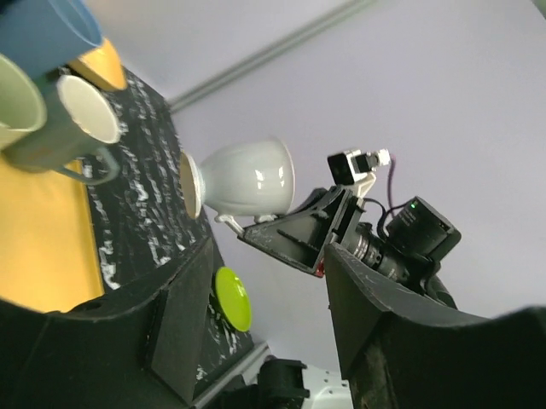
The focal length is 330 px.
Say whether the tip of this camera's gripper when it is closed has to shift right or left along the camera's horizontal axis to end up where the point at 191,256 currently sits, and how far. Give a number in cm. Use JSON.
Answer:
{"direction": "left", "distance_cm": 2.7}

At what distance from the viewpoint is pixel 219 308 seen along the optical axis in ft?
2.290

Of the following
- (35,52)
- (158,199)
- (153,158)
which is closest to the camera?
(35,52)

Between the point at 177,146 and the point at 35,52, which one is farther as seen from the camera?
the point at 177,146

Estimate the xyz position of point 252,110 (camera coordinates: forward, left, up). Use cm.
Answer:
(94.2, 6.0, 27.6)

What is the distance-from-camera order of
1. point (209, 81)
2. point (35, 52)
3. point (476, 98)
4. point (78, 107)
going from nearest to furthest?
point (78, 107) → point (35, 52) → point (476, 98) → point (209, 81)

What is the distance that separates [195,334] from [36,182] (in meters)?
0.395

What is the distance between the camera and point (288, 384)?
503 mm

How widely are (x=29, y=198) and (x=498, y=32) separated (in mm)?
1016

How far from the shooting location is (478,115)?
2.591 feet

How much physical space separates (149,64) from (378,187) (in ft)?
2.145

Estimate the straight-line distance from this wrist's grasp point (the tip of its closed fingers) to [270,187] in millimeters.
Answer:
171

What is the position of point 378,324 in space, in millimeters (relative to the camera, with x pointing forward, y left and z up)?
(76, -24, -27)

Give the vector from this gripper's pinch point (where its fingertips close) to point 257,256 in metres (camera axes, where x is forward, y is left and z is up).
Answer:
(0.731, 0.043, -0.111)

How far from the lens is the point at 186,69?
904mm

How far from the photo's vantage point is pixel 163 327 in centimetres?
8.2

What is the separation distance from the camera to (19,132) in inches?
11.94

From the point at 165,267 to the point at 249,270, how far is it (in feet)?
2.580

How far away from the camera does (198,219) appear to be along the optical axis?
804 mm

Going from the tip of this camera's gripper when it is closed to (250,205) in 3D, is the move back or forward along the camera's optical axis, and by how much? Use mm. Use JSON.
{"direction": "forward", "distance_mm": 169}

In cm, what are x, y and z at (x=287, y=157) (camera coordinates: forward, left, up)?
(32.7, -1.3, 5.0)

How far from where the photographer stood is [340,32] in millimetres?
902

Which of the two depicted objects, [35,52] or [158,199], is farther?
[158,199]

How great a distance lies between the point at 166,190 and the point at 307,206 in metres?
0.436

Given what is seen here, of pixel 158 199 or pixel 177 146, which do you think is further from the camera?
pixel 177 146

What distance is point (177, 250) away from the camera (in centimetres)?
65.1

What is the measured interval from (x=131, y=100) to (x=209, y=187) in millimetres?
552
